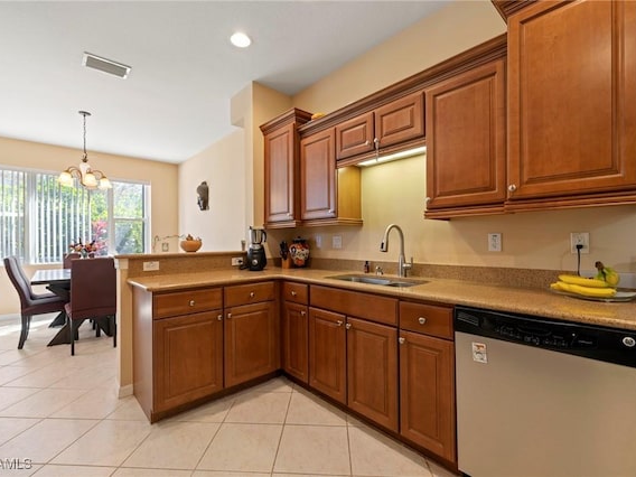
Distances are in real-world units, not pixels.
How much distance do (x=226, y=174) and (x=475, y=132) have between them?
384 centimetres

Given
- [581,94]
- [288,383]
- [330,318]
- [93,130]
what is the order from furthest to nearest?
1. [93,130]
2. [288,383]
3. [330,318]
4. [581,94]

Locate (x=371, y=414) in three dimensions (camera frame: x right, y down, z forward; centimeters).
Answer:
(32, 106, 186)

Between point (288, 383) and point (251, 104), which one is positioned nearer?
point (288, 383)

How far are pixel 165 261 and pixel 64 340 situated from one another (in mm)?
2089

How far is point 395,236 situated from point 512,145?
1081mm

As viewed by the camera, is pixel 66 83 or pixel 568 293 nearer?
pixel 568 293

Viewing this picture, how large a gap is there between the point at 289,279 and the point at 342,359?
2.40 ft

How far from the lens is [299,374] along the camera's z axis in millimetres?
2364

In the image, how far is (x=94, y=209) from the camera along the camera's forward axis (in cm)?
529

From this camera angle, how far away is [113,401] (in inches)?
88.1

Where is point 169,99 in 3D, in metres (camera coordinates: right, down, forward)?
(-1.67, -1.57, 3.45)

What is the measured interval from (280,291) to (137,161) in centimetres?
479

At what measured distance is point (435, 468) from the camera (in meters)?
1.59

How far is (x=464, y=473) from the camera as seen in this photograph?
4.89 ft

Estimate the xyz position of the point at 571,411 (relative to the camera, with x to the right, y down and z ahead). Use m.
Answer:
(0.94, 0.64, 1.17)

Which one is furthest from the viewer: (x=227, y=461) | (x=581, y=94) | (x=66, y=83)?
(x=66, y=83)

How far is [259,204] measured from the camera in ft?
10.3

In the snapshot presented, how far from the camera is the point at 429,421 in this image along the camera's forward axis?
1597mm

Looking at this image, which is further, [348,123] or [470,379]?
[348,123]

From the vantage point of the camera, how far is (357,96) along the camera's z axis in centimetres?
276

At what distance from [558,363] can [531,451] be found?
1.30 ft

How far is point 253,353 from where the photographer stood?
7.77 ft
